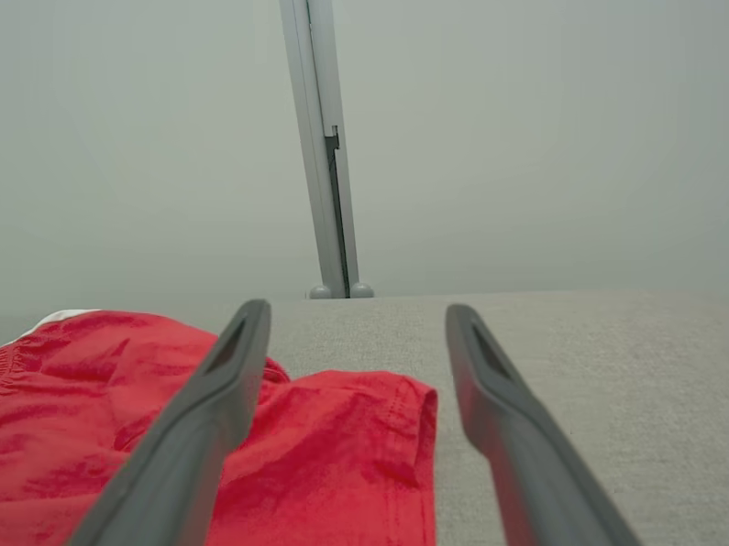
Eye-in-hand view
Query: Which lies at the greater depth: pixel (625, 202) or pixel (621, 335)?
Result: Pixel (625, 202).
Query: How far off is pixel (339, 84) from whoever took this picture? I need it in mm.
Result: 627 mm.
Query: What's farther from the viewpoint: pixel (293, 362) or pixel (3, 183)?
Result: Pixel (3, 183).
